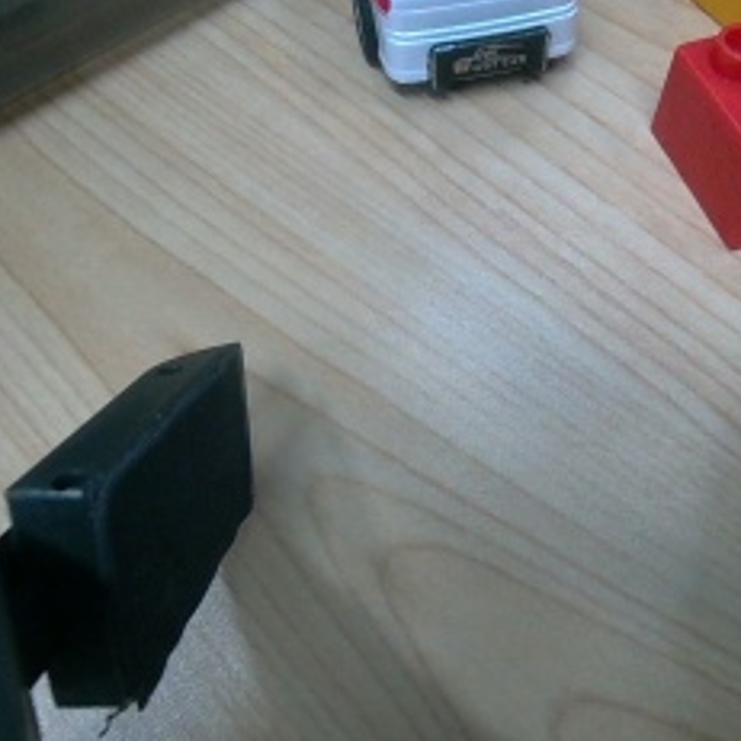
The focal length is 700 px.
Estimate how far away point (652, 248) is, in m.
0.121
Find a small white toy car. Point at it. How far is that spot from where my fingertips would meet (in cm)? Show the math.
Where the fingertips would meet: at (509, 395), depth: about 11.2 cm
Small white toy car: at (457, 27), depth: about 12.7 cm
Forward = object depth - fingertip depth = 12.7 - 11.2 = 1.5 cm
Right of the fingertips: about -0.8 cm
Down from the fingertips: about -6.6 cm
Distance = sqrt(forward^2 + right^2 + down^2) = sqrt(1.5^2 + (-0.8)^2 + (-6.6)^2) = 6.8 cm
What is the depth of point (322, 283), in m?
0.118
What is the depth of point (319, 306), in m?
0.116
